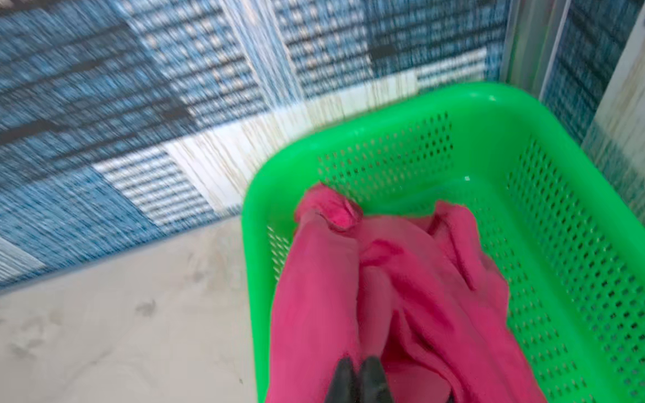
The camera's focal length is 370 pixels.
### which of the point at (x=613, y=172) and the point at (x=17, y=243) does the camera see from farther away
point at (x=17, y=243)

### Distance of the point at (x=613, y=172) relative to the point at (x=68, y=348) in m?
0.525

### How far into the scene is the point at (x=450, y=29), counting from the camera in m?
0.313

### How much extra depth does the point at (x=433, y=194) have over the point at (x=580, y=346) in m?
0.098

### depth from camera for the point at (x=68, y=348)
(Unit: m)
0.408

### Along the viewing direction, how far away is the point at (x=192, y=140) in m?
0.373

